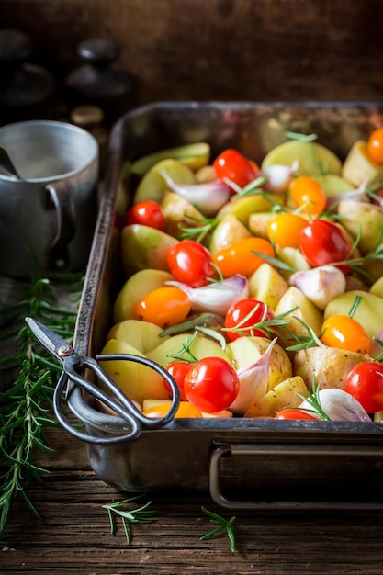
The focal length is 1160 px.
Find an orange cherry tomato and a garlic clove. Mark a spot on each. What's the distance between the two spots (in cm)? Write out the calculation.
Orange cherry tomato: pixel (242, 256), depth ≈ 66.6 cm
Garlic clove: pixel (215, 294), depth ≈ 64.4 cm
Difference in the image plane ≈ 2.7 cm
Depth difference = 66.6 − 64.4 = 2.2 cm
Total distance = √(difference in the image plane² + depth difference²) = √(2.7² + 2.2²) = 3.5 cm
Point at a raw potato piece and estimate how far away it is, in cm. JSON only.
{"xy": [178, 344], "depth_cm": 61.8}
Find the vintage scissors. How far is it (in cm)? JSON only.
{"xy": [95, 390], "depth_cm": 53.6}
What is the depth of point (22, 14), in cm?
85.7
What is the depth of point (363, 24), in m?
0.850
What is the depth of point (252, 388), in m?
0.581
